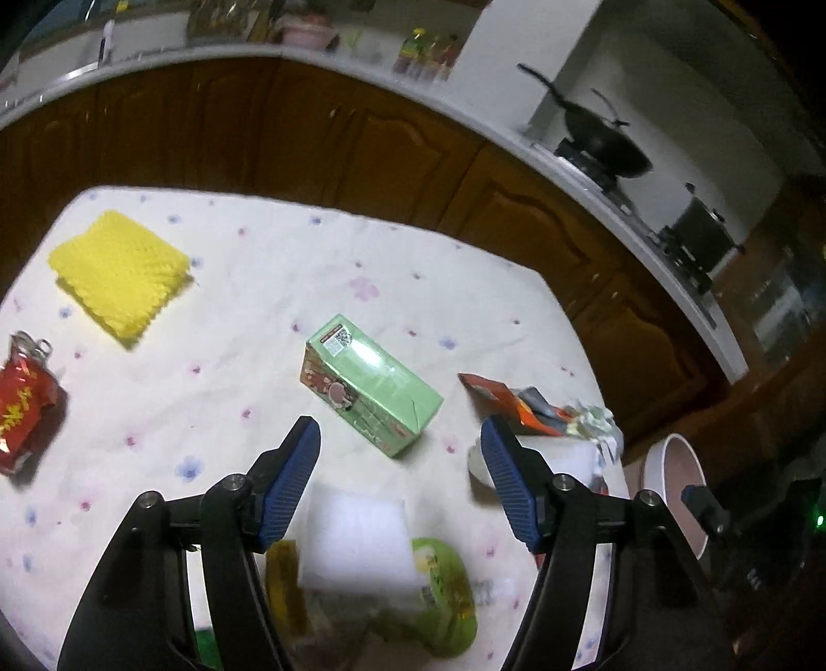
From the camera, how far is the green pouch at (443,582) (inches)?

It's about 5.8 inches away.

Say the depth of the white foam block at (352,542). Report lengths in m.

It's about 0.141 metres away.

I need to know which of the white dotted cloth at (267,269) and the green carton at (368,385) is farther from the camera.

The white dotted cloth is the farther one.

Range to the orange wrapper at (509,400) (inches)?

The depth is 8.7 inches.

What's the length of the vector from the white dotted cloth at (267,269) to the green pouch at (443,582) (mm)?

That's roughly 276 millimetres.

